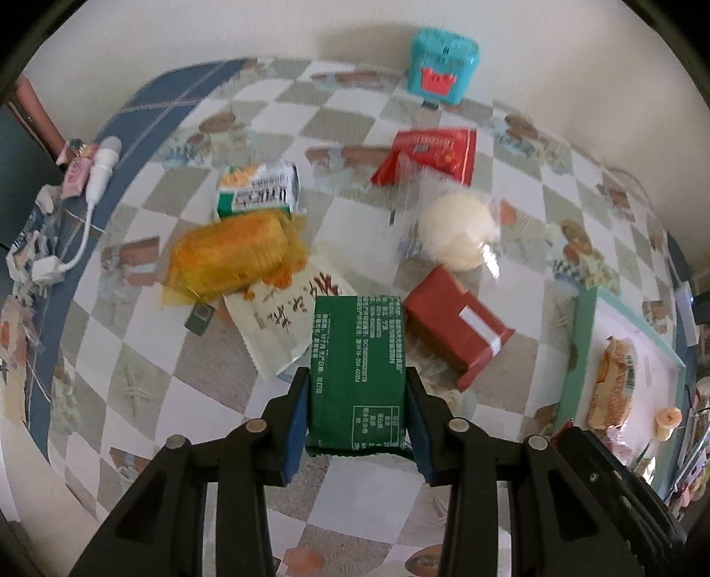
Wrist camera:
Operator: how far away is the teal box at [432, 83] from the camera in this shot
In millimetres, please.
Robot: That's 239 millimetres.
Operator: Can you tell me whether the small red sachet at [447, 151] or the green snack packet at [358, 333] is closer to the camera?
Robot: Closer: the green snack packet
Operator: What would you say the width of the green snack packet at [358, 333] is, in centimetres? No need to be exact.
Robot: The green snack packet at [358, 333]: about 4 centimetres.
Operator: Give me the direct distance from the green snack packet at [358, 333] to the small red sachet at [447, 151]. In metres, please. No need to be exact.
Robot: Roughly 0.16 metres.
